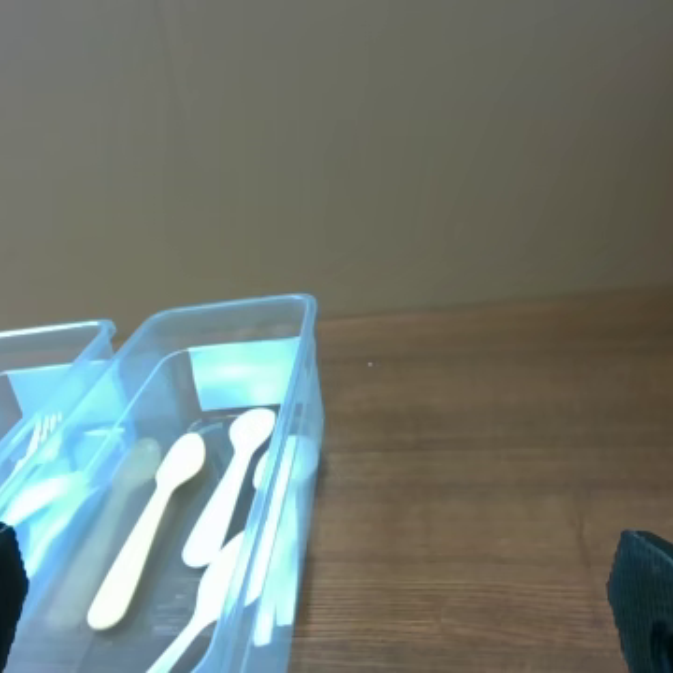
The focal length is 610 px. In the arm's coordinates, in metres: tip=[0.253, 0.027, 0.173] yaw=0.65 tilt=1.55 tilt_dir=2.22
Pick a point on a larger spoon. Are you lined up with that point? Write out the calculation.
Larger spoon: pixel (253, 427)
Spot straight below the gripper: below the picture
Offset right in the picture: about -0.080 m
Offset up in the picture: about 0.317 m
Picture right, in the arm's axes = (cos(yaw), sin(yaw)) = (cos(0.65), sin(0.65)) = (0.796, 0.605)
Picture up, in the arm's axes = (-sin(yaw), cos(yaw)) = (-0.605, 0.796)
Move = offset right * picture right + offset up * picture up = -0.080 * (0.796, 0.605) + 0.317 * (-0.605, 0.796) = (-0.255, 0.204) m
Target = tip + move = (0.253, 0.027) + (-0.255, 0.204) = (-0.002, 0.231) m
Length of the move = sqrt((-0.255)^2 + 0.204^2) = 0.327 m
Lined up (within 0.02 m)? 0.327 >= 0.02, so no
